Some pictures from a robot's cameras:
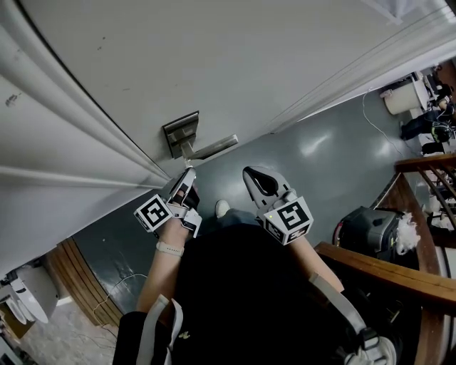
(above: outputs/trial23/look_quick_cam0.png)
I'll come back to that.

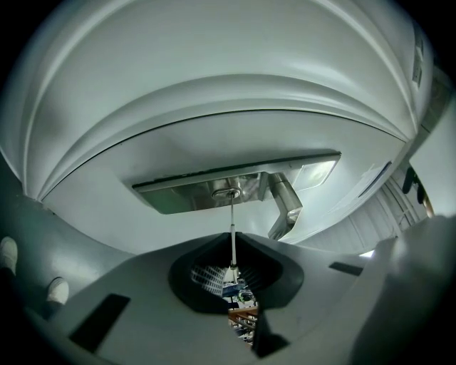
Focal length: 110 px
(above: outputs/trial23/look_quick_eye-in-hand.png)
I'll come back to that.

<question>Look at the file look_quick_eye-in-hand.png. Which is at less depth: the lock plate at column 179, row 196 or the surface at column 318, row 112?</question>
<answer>surface at column 318, row 112</answer>
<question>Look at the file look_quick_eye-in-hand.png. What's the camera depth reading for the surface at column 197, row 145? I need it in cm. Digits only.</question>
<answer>10</answer>
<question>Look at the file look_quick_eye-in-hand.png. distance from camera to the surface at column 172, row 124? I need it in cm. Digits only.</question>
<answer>8</answer>
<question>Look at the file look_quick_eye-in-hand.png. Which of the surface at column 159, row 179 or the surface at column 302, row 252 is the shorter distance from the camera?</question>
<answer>surface at column 302, row 252</answer>
